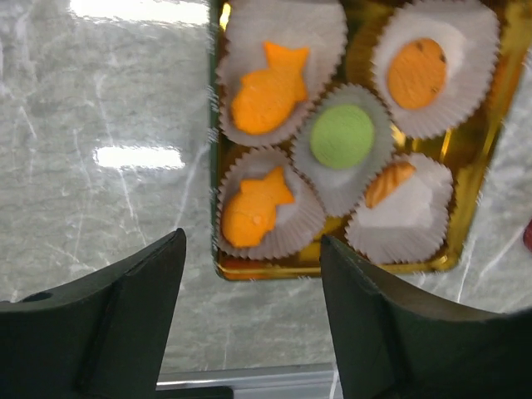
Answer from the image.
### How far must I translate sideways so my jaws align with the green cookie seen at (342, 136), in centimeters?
5.6 centimeters to the right or so.

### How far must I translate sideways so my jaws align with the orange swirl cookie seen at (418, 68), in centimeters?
10.3 centimeters to the right or so.

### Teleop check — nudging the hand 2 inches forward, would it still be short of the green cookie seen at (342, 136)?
yes

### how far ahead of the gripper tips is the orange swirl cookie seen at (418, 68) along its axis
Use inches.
Estimated 4.6 inches.

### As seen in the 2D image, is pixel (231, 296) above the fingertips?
No.

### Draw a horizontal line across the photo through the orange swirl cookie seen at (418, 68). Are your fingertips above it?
No.

